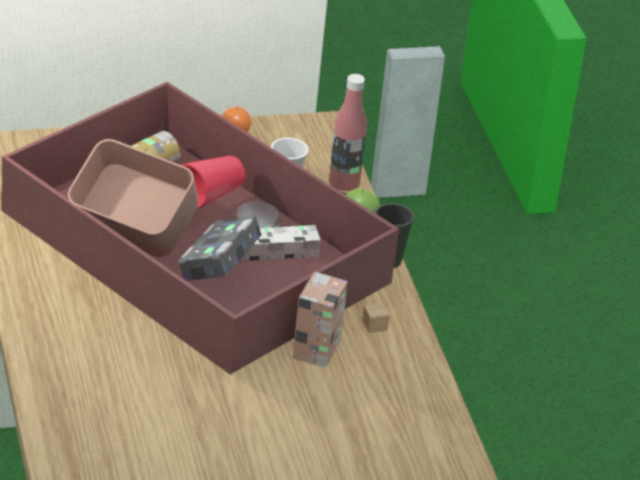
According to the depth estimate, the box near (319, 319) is 3.98 metres from the camera.
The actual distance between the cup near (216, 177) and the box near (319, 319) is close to 0.42 metres.
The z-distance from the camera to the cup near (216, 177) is 4.26 metres.
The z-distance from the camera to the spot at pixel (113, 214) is 4.22 metres.
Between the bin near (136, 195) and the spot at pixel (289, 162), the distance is 0.29 metres.
